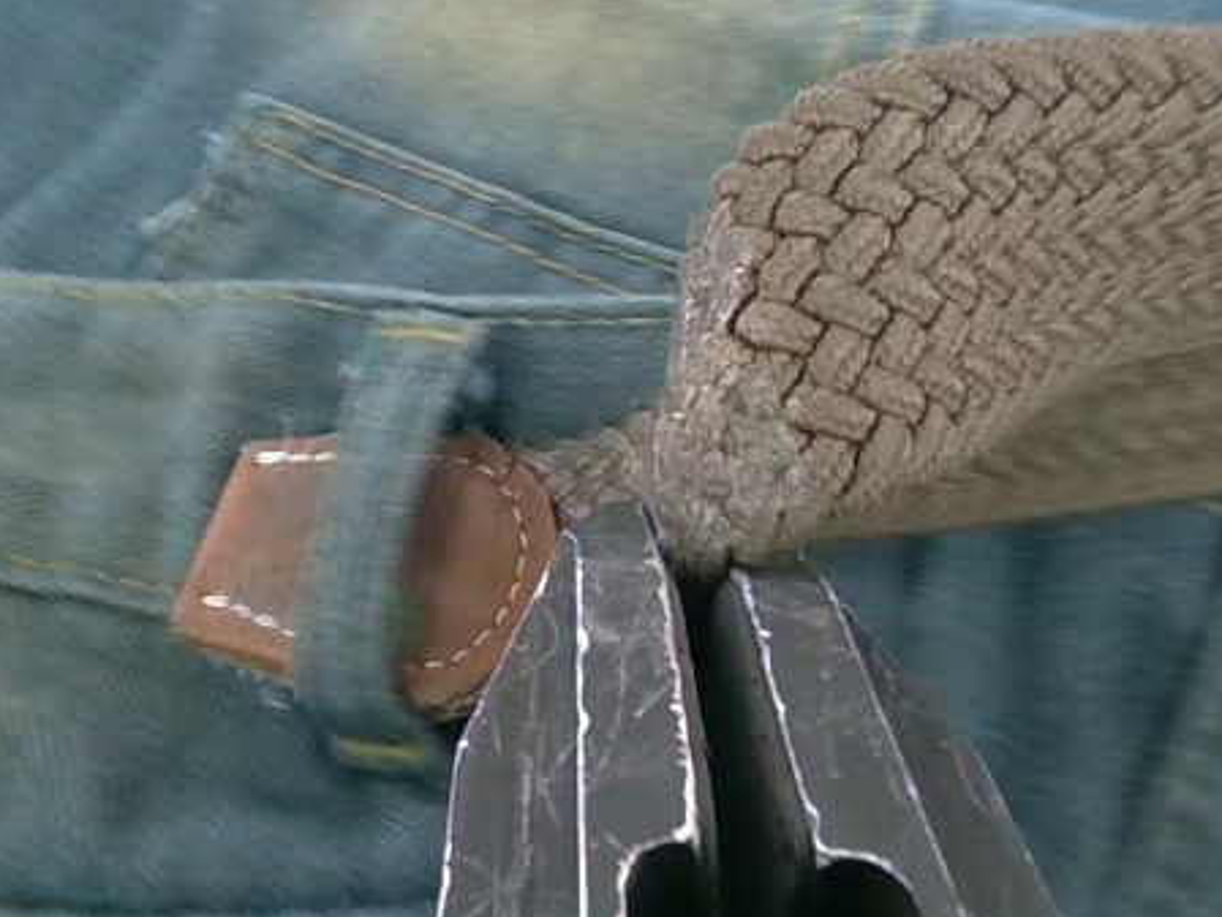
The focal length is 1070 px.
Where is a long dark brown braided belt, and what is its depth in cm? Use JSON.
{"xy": [1008, 281], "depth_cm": 9.8}
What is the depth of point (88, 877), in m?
0.112
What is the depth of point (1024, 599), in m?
0.125
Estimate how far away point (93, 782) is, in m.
0.117
